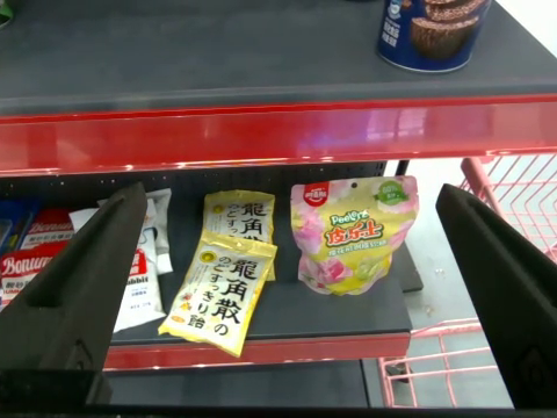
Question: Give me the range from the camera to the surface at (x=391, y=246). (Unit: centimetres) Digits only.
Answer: 56.4

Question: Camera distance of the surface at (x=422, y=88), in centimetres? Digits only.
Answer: 24.8

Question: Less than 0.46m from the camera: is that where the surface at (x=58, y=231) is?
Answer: no

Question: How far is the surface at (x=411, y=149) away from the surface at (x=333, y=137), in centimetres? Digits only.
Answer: 5.5

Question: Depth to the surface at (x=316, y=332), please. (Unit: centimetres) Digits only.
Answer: 57.6

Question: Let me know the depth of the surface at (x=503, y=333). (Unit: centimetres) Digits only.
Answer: 9.5

